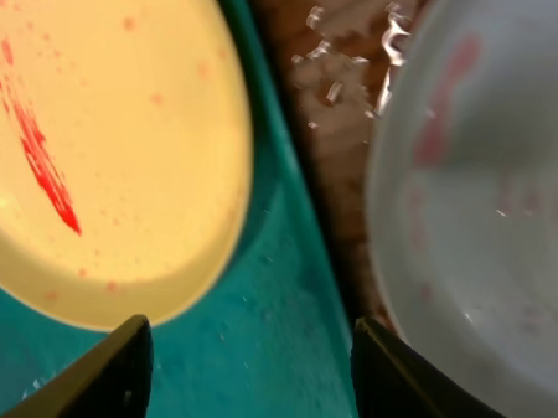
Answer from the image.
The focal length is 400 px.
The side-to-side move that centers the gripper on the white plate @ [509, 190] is 8.1 centimeters right.
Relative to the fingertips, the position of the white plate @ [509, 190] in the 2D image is higher.
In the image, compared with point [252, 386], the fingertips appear higher.
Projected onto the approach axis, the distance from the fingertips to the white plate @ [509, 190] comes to 4.3 centimeters.
